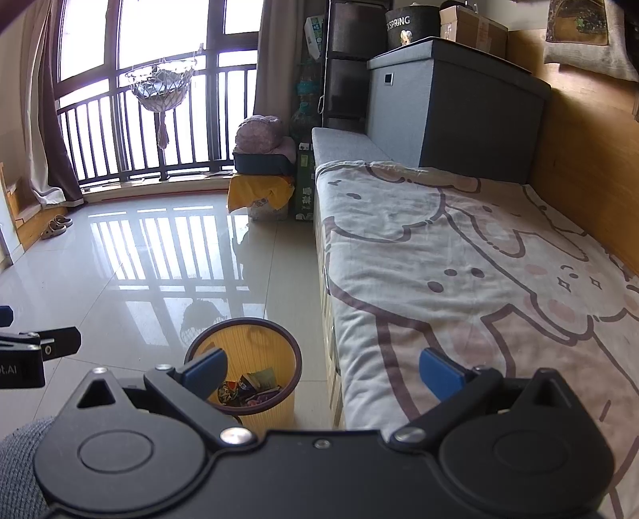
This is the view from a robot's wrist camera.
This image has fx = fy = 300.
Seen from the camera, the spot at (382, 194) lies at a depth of 53.7 cm.
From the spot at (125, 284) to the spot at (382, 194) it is 117.4 cm.
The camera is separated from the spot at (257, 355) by 70.8 cm.
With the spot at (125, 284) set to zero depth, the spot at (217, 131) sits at 70.4 cm.
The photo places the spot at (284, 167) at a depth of 142.4 cm.
